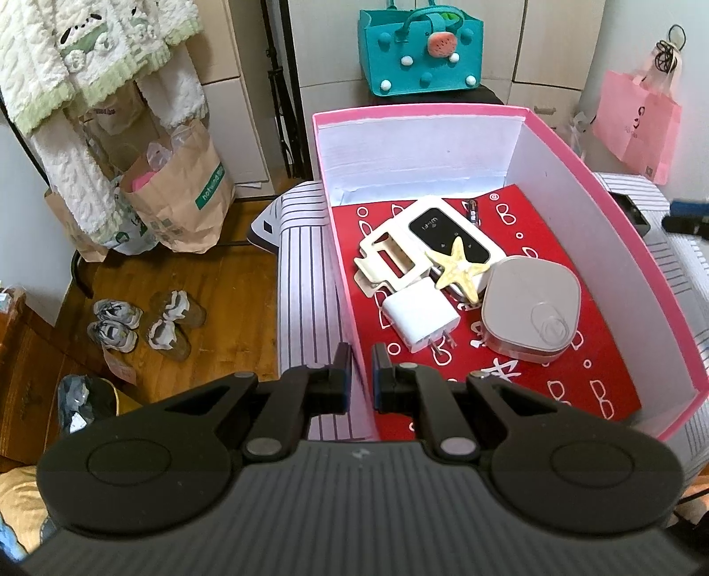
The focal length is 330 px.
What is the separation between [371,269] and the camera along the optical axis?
0.811 feet

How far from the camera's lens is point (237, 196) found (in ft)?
4.219

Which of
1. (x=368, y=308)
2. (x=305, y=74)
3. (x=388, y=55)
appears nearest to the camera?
(x=368, y=308)

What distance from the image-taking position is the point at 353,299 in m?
0.253

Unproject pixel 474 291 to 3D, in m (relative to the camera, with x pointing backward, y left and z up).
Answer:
(-0.237, -0.088, -0.014)

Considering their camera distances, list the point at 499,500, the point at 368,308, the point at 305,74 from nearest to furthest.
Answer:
the point at 499,500
the point at 368,308
the point at 305,74

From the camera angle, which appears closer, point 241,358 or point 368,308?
point 368,308

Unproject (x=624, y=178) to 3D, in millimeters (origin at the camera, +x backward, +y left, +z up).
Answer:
(-380, -424, 150)

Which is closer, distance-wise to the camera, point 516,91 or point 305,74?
point 305,74

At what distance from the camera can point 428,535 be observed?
37 millimetres

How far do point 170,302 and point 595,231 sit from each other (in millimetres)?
1146

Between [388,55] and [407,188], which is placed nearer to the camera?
[407,188]

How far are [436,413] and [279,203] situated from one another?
1.072ft

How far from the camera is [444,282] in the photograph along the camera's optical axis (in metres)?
0.237

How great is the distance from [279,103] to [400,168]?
104.4 cm

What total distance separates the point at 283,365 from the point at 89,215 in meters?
0.663

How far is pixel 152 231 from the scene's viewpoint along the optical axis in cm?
87.1

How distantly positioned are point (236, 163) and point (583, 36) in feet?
4.567

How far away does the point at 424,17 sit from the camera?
0.588 m

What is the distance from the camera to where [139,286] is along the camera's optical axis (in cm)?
110.7

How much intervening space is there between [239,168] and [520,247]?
116.1 cm

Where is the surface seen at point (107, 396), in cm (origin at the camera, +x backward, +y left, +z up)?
(-59.4, 61.6, -30.4)

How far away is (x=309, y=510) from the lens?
43 millimetres
